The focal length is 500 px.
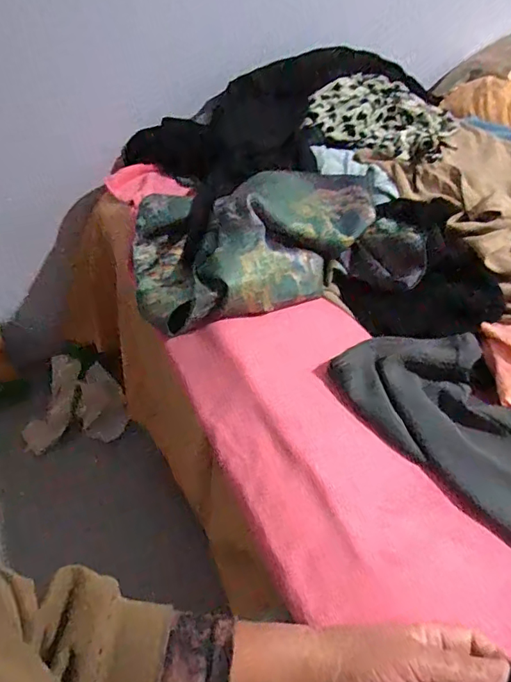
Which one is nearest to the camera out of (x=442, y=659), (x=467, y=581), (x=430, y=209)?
(x=442, y=659)

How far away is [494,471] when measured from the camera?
0.526m

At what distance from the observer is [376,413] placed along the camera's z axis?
564 mm

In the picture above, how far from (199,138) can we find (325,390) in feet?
2.256

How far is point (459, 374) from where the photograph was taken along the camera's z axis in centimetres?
58.6

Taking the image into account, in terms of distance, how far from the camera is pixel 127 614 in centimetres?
37.4

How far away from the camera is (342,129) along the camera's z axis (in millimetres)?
901

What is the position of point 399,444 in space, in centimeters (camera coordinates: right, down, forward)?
(15.7, 11.3, 54.3)

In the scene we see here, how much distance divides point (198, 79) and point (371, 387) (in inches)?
26.29

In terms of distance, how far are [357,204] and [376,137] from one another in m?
0.220

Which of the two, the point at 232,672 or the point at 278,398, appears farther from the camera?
the point at 278,398

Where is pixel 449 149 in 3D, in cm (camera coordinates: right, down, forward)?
(33.1, -32.7, 85.2)

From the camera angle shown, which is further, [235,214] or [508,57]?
[508,57]

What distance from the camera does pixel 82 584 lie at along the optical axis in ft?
1.206

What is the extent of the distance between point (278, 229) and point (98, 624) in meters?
0.508

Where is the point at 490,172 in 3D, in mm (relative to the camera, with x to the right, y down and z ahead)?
(382, -274, 813)

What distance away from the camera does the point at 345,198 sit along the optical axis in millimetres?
759

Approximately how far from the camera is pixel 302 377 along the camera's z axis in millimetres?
605

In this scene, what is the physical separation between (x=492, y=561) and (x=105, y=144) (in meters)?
1.045

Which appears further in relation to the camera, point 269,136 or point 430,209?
point 269,136

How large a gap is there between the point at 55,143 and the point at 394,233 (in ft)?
2.497

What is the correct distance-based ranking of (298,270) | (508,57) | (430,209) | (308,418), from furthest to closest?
(508,57)
(430,209)
(298,270)
(308,418)

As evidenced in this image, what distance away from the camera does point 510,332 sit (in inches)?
23.80
